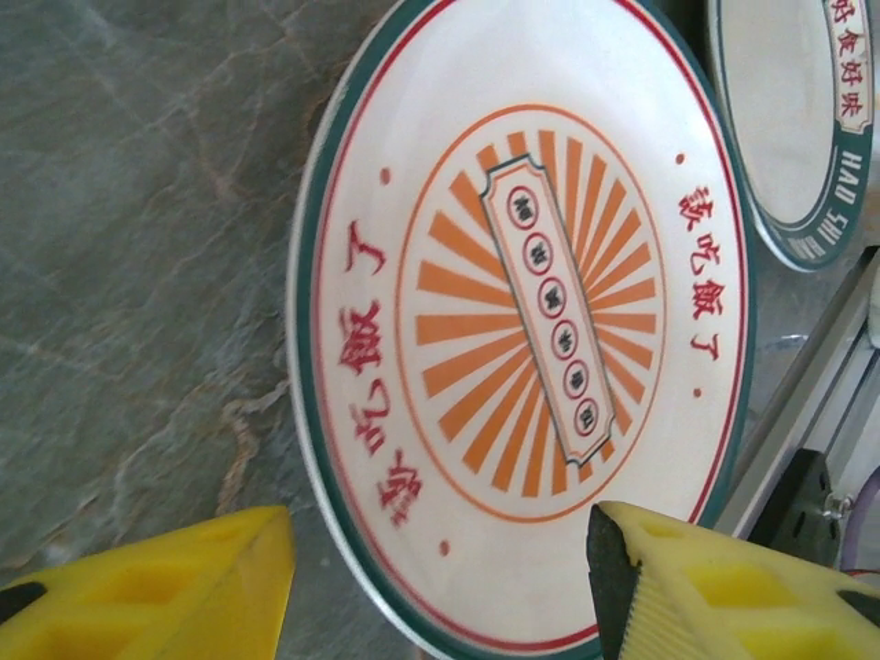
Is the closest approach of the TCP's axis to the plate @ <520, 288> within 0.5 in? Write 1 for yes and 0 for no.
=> 0
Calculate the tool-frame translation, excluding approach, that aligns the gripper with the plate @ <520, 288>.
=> right: 0.8 in, up: 0.8 in
